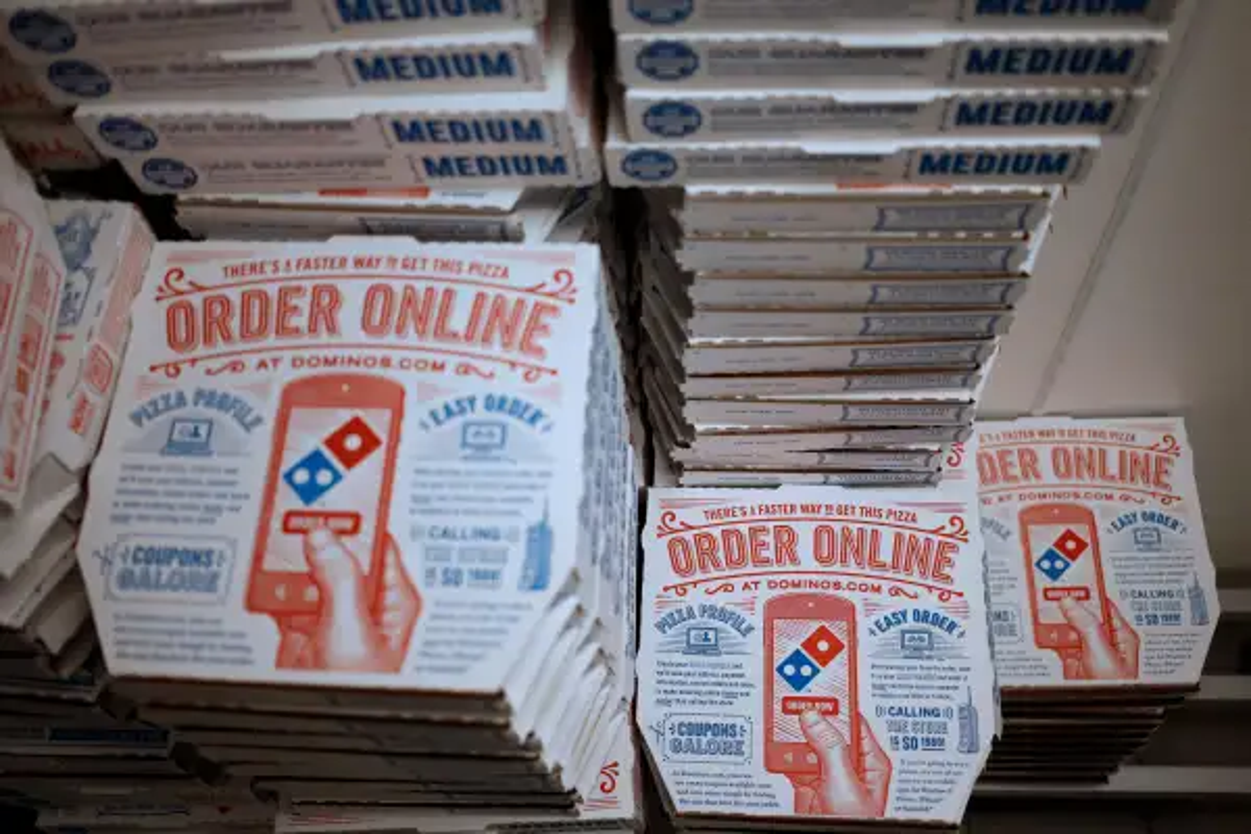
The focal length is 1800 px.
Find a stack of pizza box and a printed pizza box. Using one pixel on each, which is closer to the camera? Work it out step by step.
Stack of pizza box: at (1091, 589), depth ≈ 161.6 cm
Printed pizza box: at (351, 480), depth ≈ 115.0 cm
Depths: 115.0 < 161.6
Answer: printed pizza box
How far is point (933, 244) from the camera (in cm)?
126.1
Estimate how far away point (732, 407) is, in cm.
146.0
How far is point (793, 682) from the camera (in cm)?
147.5
